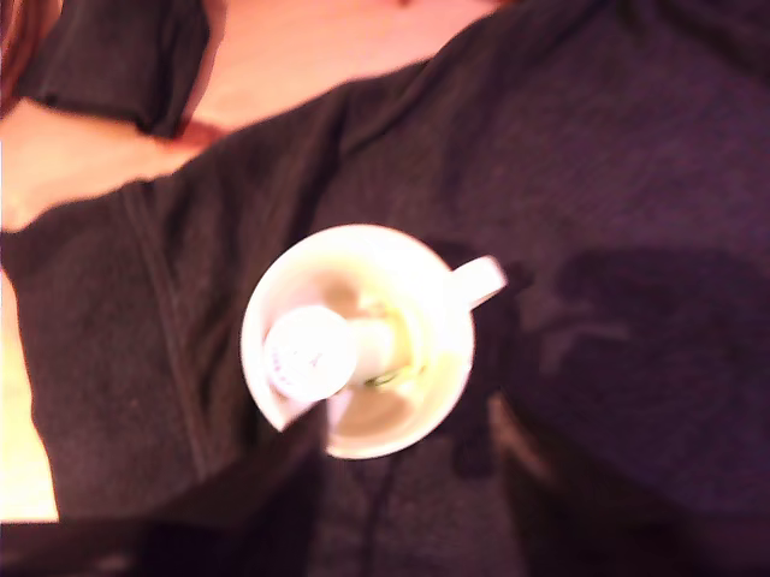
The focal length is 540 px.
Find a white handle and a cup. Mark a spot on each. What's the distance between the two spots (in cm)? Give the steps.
White handle: at (479, 279), depth ≈ 21.8 cm
Cup: at (351, 271), depth ≈ 21.4 cm
Offset in the image plane ≈ 5.1 cm
Depth offset = 21.8 - 21.4 = 0.4 cm
Total distance = √(offset in the image plane² + depth offset²) = √(5.1² + 0.4²) = 5.1 cm
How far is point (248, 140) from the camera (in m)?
0.280
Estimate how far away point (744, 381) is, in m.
0.289
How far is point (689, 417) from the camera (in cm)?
28.2
